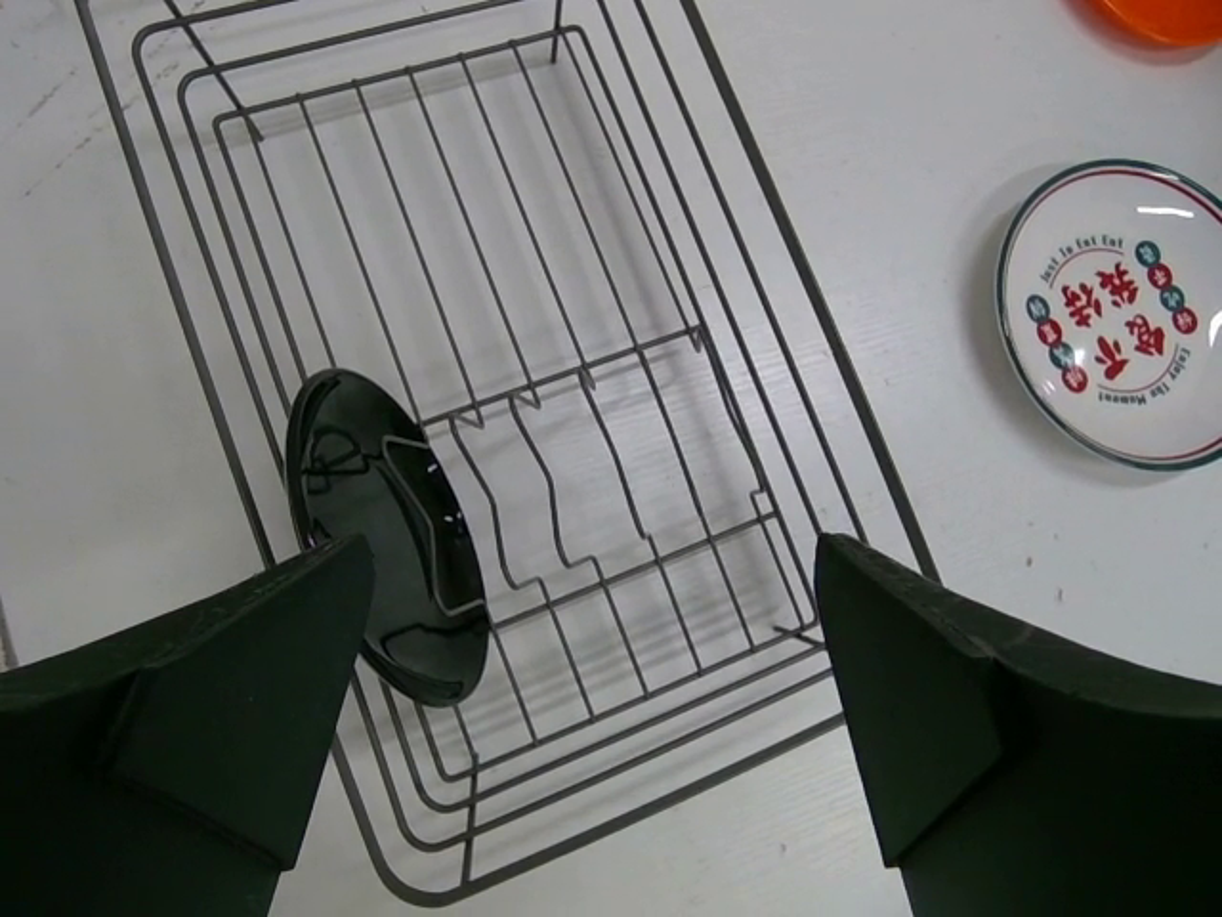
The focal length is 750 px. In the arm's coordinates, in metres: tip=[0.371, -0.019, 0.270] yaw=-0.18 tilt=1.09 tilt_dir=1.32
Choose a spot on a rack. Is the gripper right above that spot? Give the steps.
Rack: at (472, 205)
Where the gripper would land: (543, 593)
Offset right in the image ≈ -0.042 m
Offset up in the image ≈ 0.216 m
Image right, in the arm's axes = (cos(yaw), sin(yaw)) = (cos(-0.18), sin(-0.18)) = (0.984, -0.179)
Image up, in the arm's axes = (-sin(yaw), cos(yaw)) = (0.179, 0.984)
Move = offset right · image right + offset up · image up = -0.042 · (0.984, -0.179) + 0.216 · (0.179, 0.984) = (-0.003, 0.220) m
Target = tip + move = (0.371, -0.019) + (-0.003, 0.220) = (0.368, 0.201) m
Length of the move = √((-0.003)² + 0.220²) = 0.220 m
Lined up (within 0.02 m)? 0.220 ≥ 0.02, so no
